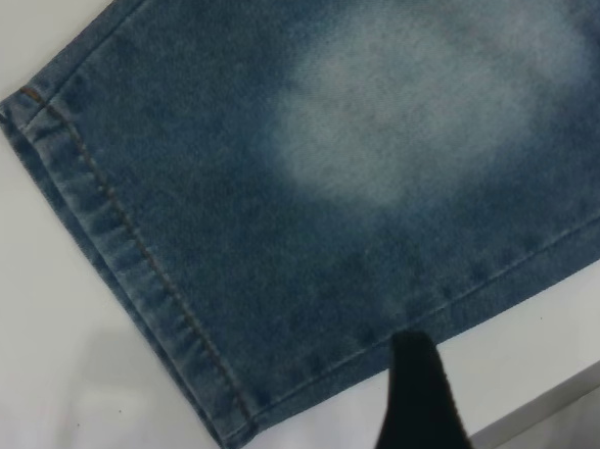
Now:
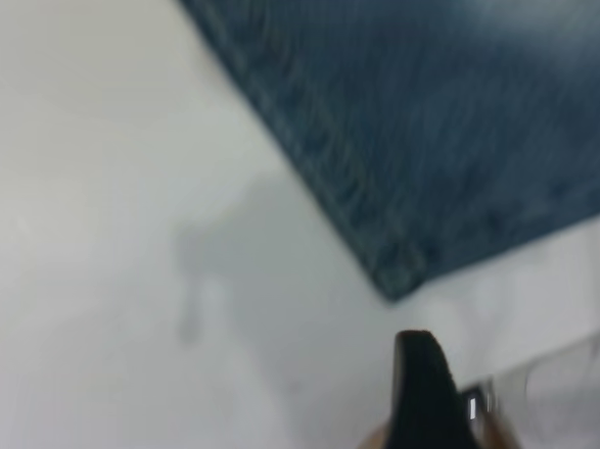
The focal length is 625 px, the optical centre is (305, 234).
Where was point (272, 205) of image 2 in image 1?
[112, 357]
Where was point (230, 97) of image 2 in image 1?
[76, 255]
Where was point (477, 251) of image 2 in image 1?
[305, 398]
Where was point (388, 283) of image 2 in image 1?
[224, 435]
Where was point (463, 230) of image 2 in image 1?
[292, 378]
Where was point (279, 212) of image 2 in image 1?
[119, 364]
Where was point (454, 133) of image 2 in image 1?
[281, 290]
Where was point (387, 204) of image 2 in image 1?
[223, 355]
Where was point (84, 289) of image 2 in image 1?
out of view
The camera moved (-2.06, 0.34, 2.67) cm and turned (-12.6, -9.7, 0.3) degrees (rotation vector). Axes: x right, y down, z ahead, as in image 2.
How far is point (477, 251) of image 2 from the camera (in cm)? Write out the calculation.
Same point in image 1: (305, 398)
Lens distortion: small
Corrected for the turn = (305, 398) rotated by (12.6, 9.7, -0.3) degrees = (411, 258)
Disparity in x = 411 − 477 = -66 px
Pixels from centre = 411 − 305 = 106 px
Depth = (focal length × move right − pixels from centre × move ahead) / disparity = (625 × (-2.06) − 106 × 2.67) / (-66) = (-1287.5 − 283.02) / (-66) = -1570.52 / (-66) = 23.8 cm
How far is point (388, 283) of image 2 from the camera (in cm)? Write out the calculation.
Same point in image 1: (224, 435)
Lens distortion: small
Corrected for the turn = (224, 435) rotated by (12.6, 9.7, -0.3) degrees = (333, 290)
Disparity in x = 333 − 388 = -55 px
Pixels from centre = 333 − 305 = 28 px
Depth = (focal length × move right − pixels from centre × move ahead) / disparity = (625 × (-2.06) − 28 × 2.67) / (-55) = (-1287.5 − 74.76) / (-55) = -1362.26 / (-55) = 24.8 cm
